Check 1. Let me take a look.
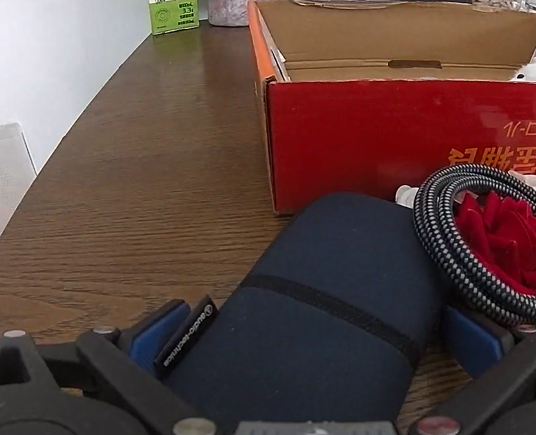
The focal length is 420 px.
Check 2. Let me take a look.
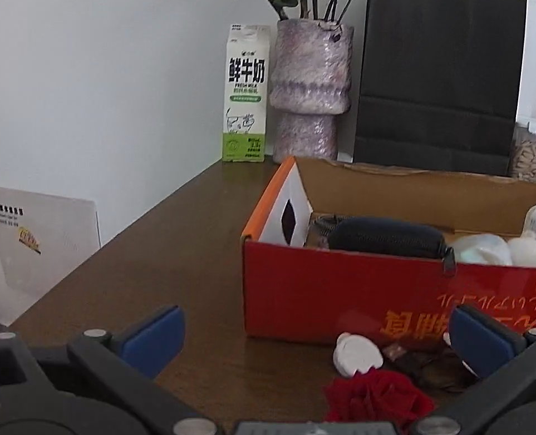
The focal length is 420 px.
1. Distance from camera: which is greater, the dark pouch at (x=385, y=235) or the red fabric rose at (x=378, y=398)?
dark pouch
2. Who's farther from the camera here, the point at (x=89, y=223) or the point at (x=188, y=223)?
point at (x=89, y=223)
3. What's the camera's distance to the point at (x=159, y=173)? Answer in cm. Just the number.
85.3
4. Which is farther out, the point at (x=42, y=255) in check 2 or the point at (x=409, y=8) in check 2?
point at (x=42, y=255) in check 2
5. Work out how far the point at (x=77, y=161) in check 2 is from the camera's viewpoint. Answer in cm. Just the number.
89.5
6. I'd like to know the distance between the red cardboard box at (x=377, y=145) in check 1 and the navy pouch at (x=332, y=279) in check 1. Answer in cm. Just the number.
7.6
